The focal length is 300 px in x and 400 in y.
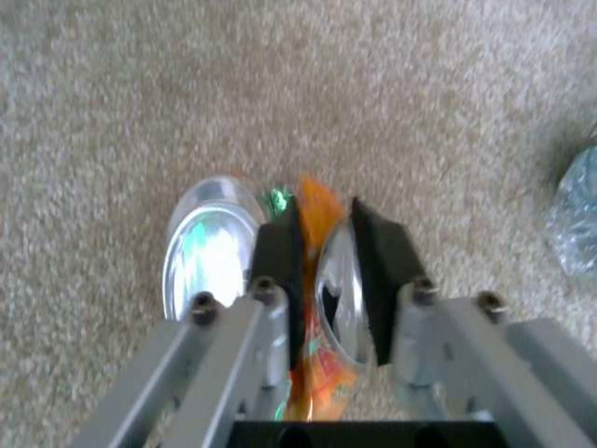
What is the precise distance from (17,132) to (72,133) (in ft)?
0.079

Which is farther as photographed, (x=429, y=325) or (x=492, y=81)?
(x=492, y=81)

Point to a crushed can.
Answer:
(336, 292)

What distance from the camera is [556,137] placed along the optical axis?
0.209 m

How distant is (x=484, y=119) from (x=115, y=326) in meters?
0.235

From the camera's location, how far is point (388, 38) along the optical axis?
202 millimetres

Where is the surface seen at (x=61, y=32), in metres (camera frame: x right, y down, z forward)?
(-0.129, -0.078, 0.163)

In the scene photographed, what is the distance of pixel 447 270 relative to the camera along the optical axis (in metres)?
0.173

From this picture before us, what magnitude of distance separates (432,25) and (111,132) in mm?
211

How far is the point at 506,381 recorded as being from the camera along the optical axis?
0.058 m

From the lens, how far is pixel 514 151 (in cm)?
20.0

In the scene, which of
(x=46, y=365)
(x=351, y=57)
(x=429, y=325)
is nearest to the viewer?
(x=429, y=325)

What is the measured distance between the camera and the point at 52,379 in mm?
131

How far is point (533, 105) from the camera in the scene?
0.694ft

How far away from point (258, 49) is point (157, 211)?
0.304ft

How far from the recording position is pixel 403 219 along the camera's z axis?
0.576 ft

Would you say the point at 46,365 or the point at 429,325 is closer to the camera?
the point at 429,325

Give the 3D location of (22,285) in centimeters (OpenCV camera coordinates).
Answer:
(-12.6, 2.1, 13.6)
